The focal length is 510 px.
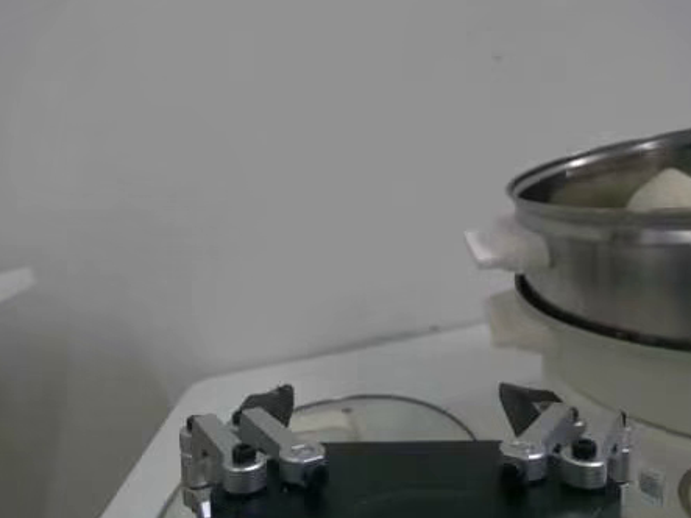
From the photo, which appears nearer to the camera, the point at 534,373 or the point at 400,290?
the point at 534,373

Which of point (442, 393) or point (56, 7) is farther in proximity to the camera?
point (56, 7)

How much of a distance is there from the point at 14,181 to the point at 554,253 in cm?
65.4

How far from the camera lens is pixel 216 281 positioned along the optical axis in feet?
2.252

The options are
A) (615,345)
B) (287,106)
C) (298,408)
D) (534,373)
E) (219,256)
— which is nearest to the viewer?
(615,345)

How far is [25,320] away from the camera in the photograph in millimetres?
714

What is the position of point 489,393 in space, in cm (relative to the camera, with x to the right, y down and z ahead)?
(14.8, 13.8, 51.5)

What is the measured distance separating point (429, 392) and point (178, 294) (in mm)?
360

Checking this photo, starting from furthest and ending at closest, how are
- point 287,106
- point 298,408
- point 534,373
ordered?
point 287,106
point 298,408
point 534,373

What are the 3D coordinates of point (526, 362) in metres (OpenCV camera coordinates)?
(0.200, 0.115, 0.554)

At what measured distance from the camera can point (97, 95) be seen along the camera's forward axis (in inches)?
24.70

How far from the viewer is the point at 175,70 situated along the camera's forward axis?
616mm

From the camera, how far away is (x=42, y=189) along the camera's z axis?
2.171ft

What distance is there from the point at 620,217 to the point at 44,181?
661mm

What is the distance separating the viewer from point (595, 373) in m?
0.302

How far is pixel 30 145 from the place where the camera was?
647 millimetres

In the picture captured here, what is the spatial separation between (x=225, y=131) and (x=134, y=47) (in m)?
0.136

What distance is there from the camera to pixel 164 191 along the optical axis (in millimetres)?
656

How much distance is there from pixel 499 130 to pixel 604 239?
0.387 metres

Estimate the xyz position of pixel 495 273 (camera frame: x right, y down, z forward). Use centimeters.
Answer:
(19.8, 2.0, 66.6)

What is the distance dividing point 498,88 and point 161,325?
532 millimetres

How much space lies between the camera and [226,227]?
66.6 cm

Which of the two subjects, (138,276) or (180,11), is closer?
(180,11)
